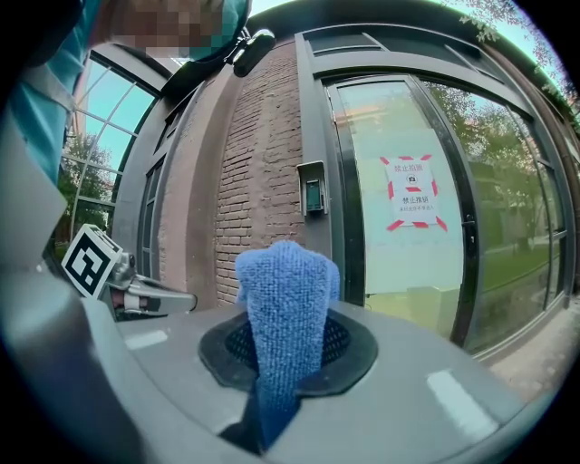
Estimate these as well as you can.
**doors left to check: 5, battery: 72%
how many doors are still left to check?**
there are 5 doors left to check.

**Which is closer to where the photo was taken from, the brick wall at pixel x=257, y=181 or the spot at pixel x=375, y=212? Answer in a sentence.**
The spot at pixel x=375, y=212 sits closer.

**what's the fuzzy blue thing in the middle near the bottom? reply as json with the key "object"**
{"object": "blue cloth"}

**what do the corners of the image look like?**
dark, rounded off by the fisheye lens

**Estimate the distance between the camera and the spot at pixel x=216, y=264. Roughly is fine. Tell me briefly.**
Roughly 1039 mm.

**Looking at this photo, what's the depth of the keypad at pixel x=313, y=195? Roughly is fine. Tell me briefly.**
About 654 mm from the camera.

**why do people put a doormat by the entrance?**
it lets people wipe dirt and water off their shoes before coming in.

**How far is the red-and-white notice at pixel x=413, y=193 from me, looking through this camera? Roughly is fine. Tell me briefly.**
About 626 mm.

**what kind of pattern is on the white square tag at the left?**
a blocky black-and-white marker code

